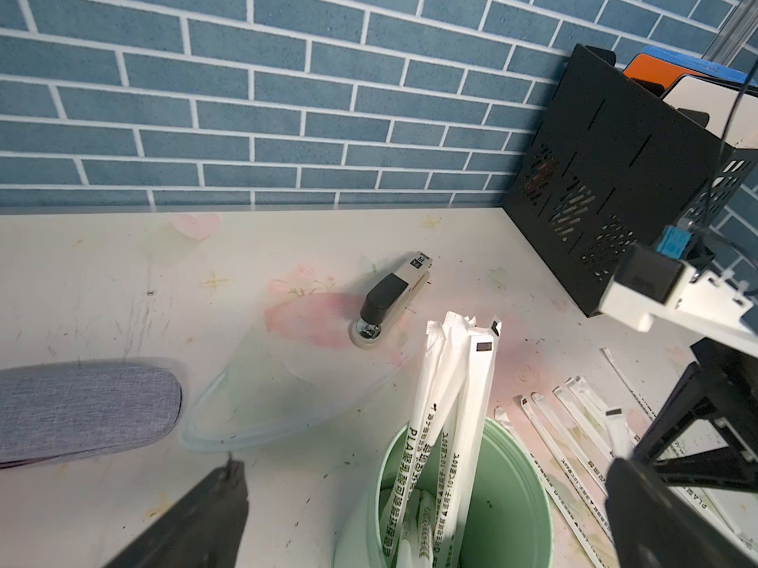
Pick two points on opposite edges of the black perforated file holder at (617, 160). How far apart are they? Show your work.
True size ≈ 27.1 cm
Opposite edges: (547, 265), (659, 100)
Size in the image = √((659 - 547)² + (265 - 100)²) = 199 px
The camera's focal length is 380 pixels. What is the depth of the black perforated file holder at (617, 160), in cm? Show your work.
Distance = focal length · true size / size in the image = 380 · 27.1 / 199 = 51.7 cm
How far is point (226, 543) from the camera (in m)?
0.08
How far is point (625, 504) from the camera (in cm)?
8.2
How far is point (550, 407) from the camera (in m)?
0.45
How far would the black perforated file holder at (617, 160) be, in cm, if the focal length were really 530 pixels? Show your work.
Distance = focal length · true size / size in the image = 530 · 27.1 / 199 = 72.2 cm
